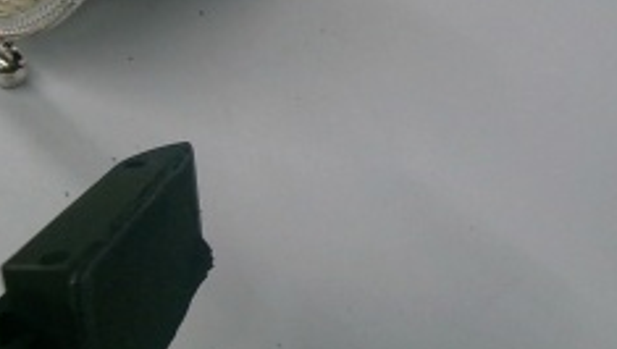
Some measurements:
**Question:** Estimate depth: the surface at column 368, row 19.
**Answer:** 9.1 in

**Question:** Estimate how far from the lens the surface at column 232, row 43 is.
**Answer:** 8.3 in

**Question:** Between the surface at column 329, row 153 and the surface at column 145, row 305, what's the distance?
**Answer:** 4.5 in

